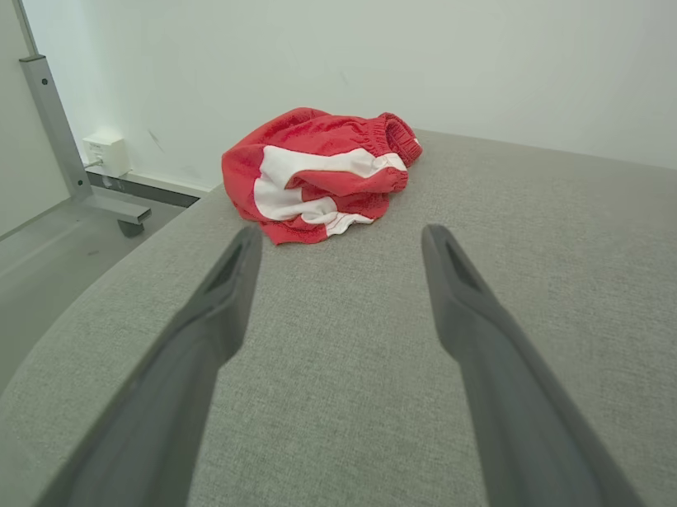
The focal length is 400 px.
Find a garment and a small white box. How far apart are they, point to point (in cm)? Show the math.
Garment: at (316, 167), depth ≈ 29.6 cm
Small white box: at (103, 145), depth ≈ 95.2 cm
Difference in the image plane ≈ 56.8 cm
Depth difference = 95.2 − 29.6 = 65.6 cm
Straight-line distance = √(difference in the image plane² + depth difference²) = √(56.8² + 65.6²) = 86.8 cm
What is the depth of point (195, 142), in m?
0.890
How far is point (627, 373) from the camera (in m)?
0.218
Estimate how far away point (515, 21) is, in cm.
57.4
